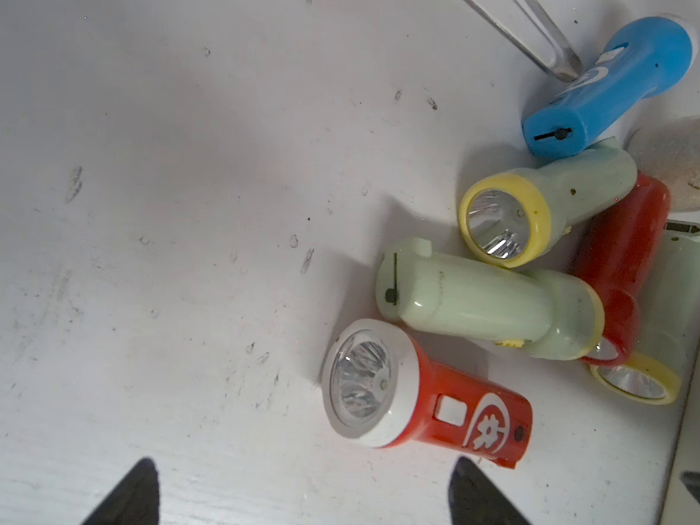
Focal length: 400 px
the blue flashlight at x=646, y=58 left-right relation to gripper: right
the red flashlight at x=622, y=236 from gripper fingertips: 25.4 cm
the blue flashlight at x=646, y=58 distance along gripper axis: 19.8 cm
the blue flashlight at x=646, y=58 offset above or below gripper aim (wrist camera): 7.5 cm up
